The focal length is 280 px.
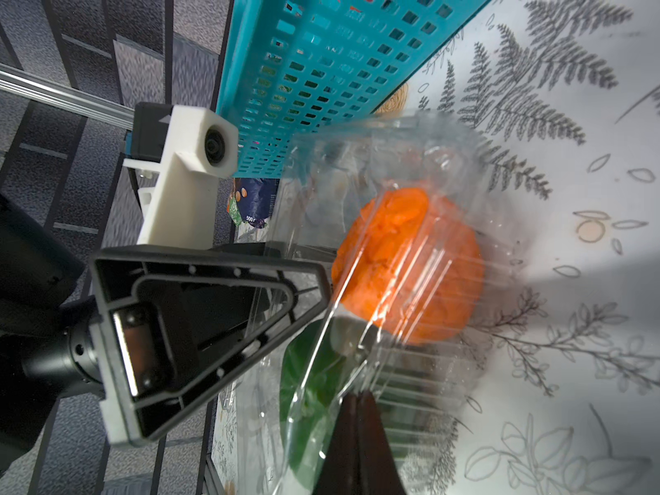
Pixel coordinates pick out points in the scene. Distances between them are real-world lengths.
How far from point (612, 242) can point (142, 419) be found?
0.172m

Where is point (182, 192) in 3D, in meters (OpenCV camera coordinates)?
(-0.076, -0.027, 0.152)

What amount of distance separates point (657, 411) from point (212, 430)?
0.763 m

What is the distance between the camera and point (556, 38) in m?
0.105

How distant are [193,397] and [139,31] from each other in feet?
2.277

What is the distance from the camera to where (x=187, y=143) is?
0.148 meters

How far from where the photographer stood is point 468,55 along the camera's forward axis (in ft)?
0.477

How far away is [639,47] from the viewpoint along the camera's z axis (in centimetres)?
8.2

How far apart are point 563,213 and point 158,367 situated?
0.161 meters

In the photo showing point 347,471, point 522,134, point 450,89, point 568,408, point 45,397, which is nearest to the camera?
point 347,471

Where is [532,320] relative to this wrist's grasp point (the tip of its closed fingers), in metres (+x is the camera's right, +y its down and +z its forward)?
(0.067, -0.026, 0.003)

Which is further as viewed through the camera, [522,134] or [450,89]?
[450,89]

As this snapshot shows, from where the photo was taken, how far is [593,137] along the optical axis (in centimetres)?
8.9

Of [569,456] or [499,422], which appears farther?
[499,422]

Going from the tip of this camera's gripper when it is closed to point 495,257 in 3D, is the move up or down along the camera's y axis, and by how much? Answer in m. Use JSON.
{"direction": "up", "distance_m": 0.047}

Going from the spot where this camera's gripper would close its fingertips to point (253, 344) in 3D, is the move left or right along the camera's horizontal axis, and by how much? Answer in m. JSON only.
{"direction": "left", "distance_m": 0.041}

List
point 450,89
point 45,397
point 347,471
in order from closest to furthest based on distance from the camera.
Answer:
point 347,471 < point 450,89 < point 45,397

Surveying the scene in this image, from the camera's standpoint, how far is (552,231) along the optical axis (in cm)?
9.6

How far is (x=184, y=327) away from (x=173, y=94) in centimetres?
74.1

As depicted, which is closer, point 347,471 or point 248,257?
point 347,471

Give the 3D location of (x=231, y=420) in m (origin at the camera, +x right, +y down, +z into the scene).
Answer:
(-0.167, 0.280, 0.494)

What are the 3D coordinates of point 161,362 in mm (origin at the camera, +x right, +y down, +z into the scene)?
(-64, 42, 113)

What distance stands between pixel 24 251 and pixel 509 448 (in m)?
0.236

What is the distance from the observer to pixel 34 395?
0.171m

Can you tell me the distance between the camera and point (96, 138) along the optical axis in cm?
69.7

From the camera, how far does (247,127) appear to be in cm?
22.2

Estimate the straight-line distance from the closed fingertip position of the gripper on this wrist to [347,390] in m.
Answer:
0.013
